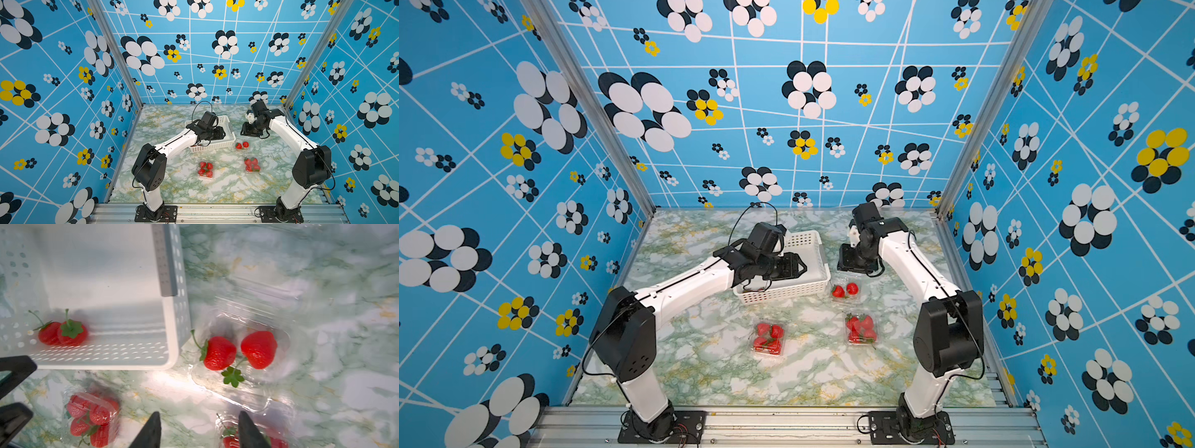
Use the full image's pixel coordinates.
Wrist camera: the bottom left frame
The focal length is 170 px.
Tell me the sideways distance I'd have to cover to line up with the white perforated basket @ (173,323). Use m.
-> Left: 0.017 meters.
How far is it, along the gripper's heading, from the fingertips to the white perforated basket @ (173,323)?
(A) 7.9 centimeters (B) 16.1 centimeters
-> A
